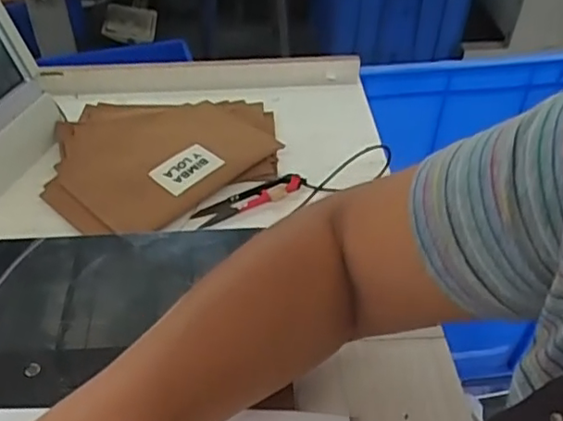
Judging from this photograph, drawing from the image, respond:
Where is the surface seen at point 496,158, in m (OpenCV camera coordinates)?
(0.097, -0.023, 0.284)

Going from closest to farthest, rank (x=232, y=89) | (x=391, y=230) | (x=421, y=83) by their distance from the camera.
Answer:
(x=391, y=230), (x=232, y=89), (x=421, y=83)

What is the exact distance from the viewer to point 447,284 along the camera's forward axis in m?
0.310

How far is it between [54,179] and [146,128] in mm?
107

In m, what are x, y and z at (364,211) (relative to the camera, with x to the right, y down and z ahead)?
(0.047, 0.001, 0.356)

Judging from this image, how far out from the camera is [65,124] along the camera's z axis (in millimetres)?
602

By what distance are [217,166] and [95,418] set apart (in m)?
0.320

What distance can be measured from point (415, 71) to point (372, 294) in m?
0.525

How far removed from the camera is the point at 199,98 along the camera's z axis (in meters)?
0.663

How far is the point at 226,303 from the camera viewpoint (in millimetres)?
308

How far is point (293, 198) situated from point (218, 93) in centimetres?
18.4

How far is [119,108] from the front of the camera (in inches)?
25.26

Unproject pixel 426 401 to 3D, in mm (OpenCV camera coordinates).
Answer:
(93, 124, 395)

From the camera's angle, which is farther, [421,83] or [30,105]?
[421,83]

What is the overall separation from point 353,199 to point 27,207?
322mm

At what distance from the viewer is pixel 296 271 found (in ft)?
1.090

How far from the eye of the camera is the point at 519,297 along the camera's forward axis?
0.977 ft

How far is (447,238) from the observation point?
0.981 feet

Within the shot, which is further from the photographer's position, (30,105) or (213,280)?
(30,105)

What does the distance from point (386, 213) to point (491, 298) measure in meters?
0.078

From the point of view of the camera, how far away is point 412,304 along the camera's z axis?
34.9cm

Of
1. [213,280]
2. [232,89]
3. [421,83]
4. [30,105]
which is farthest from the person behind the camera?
[421,83]

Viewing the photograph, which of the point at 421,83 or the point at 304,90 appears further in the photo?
the point at 421,83
